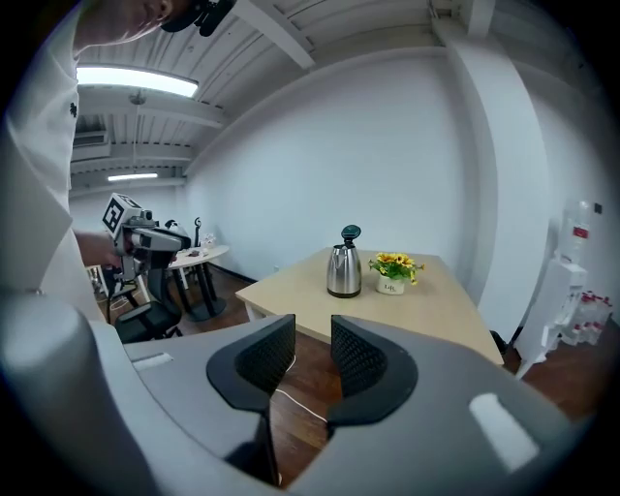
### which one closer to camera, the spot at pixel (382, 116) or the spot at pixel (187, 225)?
spot at pixel (382, 116)

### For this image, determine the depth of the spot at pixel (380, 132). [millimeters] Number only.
978

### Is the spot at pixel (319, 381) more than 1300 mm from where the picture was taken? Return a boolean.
false

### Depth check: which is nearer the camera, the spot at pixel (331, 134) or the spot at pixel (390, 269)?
spot at pixel (390, 269)

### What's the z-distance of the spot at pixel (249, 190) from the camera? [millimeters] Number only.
1959

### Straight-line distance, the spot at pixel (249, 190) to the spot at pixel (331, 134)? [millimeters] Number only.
1361

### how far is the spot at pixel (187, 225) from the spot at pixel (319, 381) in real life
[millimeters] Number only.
5487

